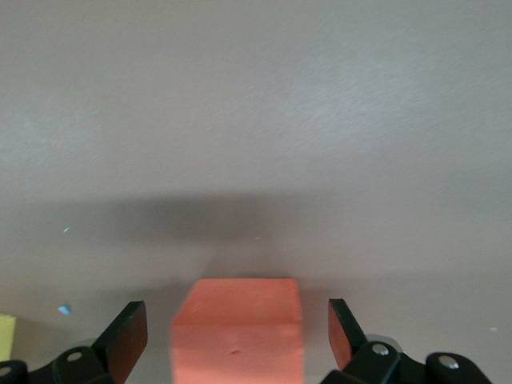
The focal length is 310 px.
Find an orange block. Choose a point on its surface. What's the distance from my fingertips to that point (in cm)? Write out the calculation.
Where the fingertips would meet: pixel (237, 306), depth ~ 16.4 cm
Orange block: pixel (236, 336), depth ~ 14.3 cm
Ahead = object depth - fingertip depth = 14.3 - 16.4 = -2.1 cm
Right of the fingertips ~ 0.1 cm
Down from the fingertips ~ 0.7 cm
Distance = sqrt(ahead**2 + right**2 + down**2) = sqrt((-2.1)**2 + 0.1**2 + 0.7**2) = 2.2 cm
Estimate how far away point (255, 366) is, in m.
0.143
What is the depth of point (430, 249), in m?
0.189
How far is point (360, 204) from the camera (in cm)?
18.9
